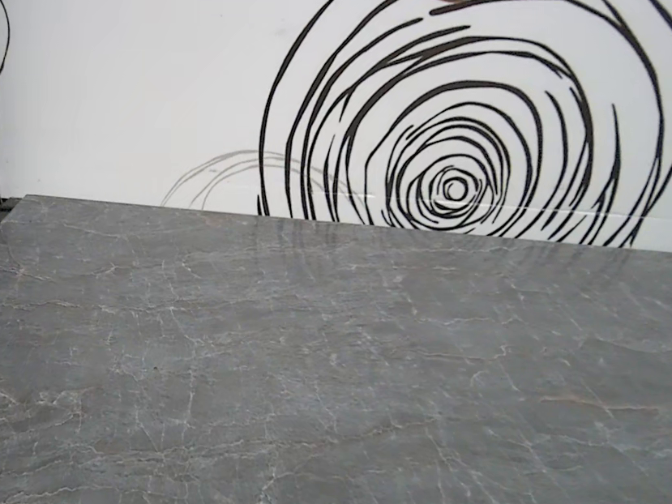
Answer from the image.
> Quick one: depth of the surface at (271, 179)? Give it in centimetres.
49.8 centimeters.
> From the camera, how far is the surface at (618, 201)? Give it in centimetres.
Maybe 53.0 centimeters.
> How far is the surface at (618, 201) away from the surface at (271, 179)? Give it in centimetres.
Best guess: 27.3 centimeters.
